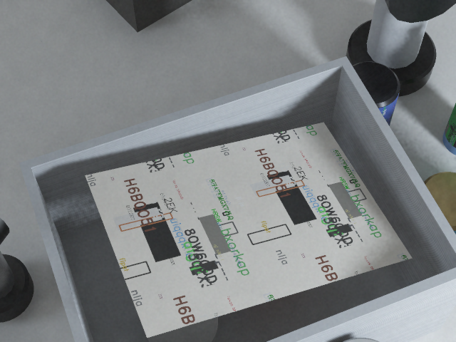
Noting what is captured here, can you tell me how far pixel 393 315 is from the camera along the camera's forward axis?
831mm

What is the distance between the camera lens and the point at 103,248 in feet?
3.319

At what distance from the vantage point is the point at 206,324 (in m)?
0.886

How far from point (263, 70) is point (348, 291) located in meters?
0.358

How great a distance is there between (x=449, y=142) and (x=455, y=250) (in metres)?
0.288

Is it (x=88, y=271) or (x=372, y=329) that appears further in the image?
(x=88, y=271)

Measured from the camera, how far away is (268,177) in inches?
35.60

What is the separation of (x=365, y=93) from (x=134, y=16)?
40.8 cm

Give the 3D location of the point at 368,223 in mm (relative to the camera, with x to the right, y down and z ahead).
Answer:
(153, 57, 877)

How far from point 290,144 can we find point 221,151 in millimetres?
83

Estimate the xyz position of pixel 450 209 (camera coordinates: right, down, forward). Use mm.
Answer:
(278, 49, 1001)

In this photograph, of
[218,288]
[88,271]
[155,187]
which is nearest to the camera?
[218,288]

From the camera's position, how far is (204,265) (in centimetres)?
81.5

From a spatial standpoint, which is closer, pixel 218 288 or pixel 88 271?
pixel 218 288

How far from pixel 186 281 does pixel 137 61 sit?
0.468 m

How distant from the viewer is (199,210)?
861 mm

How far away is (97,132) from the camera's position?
110.7 cm

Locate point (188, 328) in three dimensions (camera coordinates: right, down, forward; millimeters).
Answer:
(-42, 169, 859)

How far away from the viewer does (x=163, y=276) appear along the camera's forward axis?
801 millimetres

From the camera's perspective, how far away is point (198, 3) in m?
1.230

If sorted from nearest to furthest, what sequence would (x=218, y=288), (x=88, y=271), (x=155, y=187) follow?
(x=218, y=288), (x=155, y=187), (x=88, y=271)

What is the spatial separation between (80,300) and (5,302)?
0.088 meters
